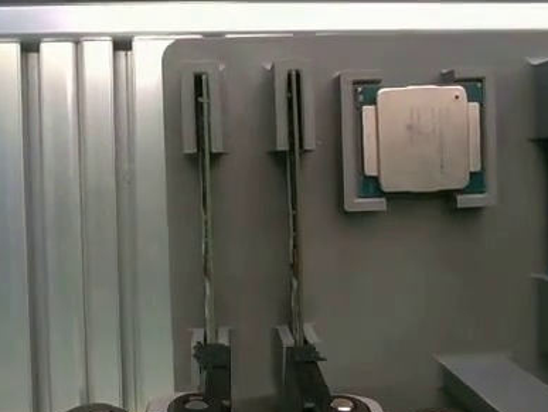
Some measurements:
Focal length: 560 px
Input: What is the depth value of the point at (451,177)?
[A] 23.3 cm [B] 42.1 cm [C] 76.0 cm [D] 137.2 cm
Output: A
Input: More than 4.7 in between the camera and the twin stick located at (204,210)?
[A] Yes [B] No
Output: A
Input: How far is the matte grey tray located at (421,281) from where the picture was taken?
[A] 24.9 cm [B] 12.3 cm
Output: A
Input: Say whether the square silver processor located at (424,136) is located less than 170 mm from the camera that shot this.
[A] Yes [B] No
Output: B
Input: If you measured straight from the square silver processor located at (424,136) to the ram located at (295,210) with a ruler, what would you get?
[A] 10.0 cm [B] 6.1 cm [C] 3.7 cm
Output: B
